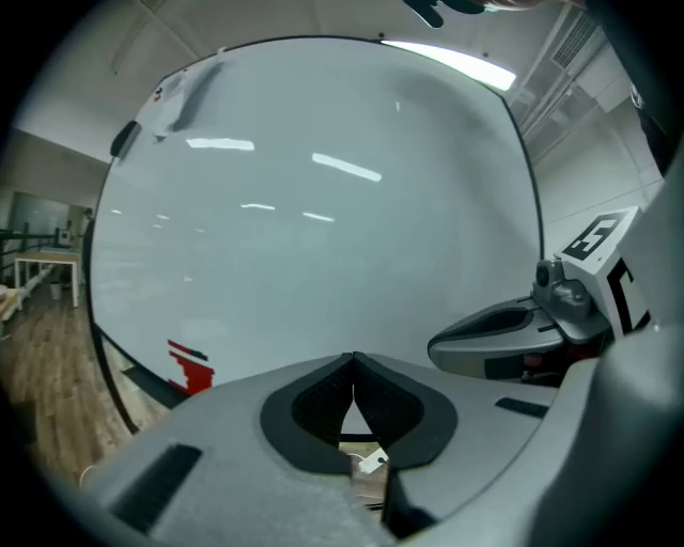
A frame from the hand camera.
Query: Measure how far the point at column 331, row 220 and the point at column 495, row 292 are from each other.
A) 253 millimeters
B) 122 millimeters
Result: A)
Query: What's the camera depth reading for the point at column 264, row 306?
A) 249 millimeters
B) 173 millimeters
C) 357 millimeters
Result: B)
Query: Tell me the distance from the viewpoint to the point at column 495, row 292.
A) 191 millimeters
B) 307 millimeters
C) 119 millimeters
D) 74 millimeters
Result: A)
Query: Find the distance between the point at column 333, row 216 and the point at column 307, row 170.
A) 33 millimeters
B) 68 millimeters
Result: B)
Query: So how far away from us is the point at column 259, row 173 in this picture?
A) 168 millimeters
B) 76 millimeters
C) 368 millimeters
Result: A)
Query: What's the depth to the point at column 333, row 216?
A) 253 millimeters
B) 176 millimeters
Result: B)
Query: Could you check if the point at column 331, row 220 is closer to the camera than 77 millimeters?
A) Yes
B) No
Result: B)
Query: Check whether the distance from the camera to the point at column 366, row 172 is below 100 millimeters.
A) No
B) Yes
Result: A)
